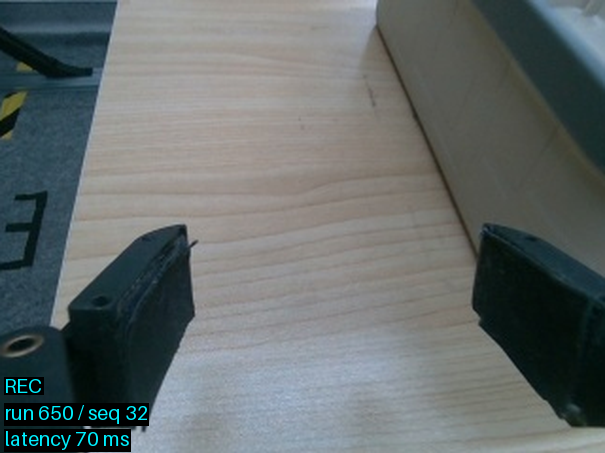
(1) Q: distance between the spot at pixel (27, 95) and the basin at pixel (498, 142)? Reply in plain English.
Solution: Straight-line distance, the spot at pixel (27, 95) to the basin at pixel (498, 142): 128.2 cm.
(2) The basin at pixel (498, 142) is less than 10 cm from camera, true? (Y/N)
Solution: N
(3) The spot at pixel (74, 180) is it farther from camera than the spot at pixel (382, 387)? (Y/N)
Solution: Y
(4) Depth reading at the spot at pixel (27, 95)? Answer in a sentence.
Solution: Relative to the camera, the spot at pixel (27, 95) sits at a depth of 108.5 cm.
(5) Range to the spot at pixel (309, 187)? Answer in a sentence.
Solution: The distance between the camera and the spot at pixel (309, 187) comes out to 19.2 cm.
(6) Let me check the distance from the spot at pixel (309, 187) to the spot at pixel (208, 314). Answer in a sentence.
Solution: The real-world distance between the spot at pixel (309, 187) and the spot at pixel (208, 314) is approximately 7.5 cm.
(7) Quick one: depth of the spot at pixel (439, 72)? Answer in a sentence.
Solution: The image puts the spot at pixel (439, 72) at a depth of 19.5 cm.
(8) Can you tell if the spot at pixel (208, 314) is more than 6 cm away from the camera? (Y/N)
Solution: Y
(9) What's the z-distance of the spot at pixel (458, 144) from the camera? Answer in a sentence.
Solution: Measured from the camera, the spot at pixel (458, 144) is 18.4 cm away.
